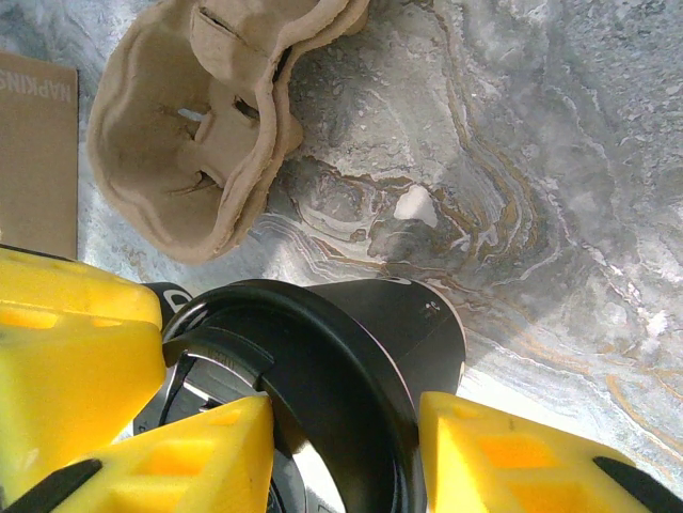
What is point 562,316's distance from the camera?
0.170m

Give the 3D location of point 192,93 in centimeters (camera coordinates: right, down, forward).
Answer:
(-8.2, -8.9, 22.6)

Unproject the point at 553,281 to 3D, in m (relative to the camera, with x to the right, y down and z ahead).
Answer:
(0.086, 0.010, 0.170)

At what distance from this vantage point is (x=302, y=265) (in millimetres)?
231

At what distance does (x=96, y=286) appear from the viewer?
0.129 metres

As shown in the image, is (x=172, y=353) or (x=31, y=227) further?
(x=31, y=227)

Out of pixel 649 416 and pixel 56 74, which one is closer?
pixel 649 416

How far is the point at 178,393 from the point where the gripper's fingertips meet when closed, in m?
0.044

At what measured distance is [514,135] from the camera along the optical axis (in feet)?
0.563

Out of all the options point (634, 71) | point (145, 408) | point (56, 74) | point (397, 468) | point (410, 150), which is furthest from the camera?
point (56, 74)

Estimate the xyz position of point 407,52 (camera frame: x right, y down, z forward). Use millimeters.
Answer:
(29, -93, 190)

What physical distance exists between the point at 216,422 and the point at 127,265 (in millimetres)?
272

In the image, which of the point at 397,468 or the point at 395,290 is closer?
the point at 397,468

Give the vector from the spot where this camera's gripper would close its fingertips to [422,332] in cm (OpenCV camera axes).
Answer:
(2.5, -1.0, 4.5)

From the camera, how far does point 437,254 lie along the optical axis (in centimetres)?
19.4

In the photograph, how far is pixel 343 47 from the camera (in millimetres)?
205

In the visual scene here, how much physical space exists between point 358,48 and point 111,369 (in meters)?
0.179

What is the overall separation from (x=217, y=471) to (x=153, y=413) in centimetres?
5.9

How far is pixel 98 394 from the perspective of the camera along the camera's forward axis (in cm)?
8.2

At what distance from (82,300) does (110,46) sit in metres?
0.248

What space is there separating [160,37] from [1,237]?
0.202 metres

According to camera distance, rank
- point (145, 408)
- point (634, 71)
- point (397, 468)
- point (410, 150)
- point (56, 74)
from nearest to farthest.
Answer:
point (397, 468), point (145, 408), point (634, 71), point (410, 150), point (56, 74)

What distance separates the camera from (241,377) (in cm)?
9.1

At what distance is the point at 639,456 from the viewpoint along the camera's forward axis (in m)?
0.162

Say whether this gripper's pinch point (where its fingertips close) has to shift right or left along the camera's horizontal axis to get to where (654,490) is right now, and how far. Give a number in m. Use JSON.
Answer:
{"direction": "right", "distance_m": 0.041}

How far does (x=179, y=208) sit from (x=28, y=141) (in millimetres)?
172

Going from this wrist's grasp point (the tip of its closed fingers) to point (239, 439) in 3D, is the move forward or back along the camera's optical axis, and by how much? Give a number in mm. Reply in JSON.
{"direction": "back", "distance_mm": 23}
